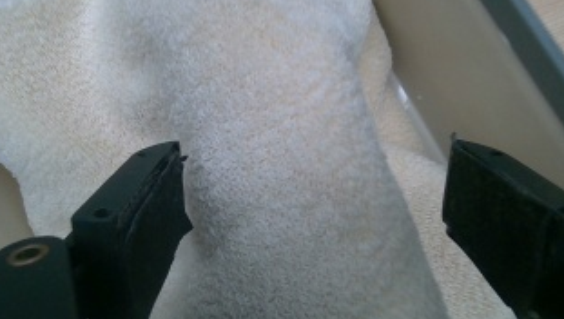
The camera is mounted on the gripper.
> Camera-to-towel seen at x=289, y=164 range? Tell me briefly.
Depth: 9.2 centimeters.
> Is the spot at pixel x=207, y=252 or the spot at pixel x=46, y=211 the nearer one? Tell me briefly.
the spot at pixel x=207, y=252
> How far does the camera sit from the spot at pixel x=29, y=274? Tell me briefly.
The depth is 5.8 centimeters.
> How much farther from the camera is the spot at pixel x=461, y=182 than the spot at pixel x=142, y=231? Tell me briefly.
2.1 centimeters farther.
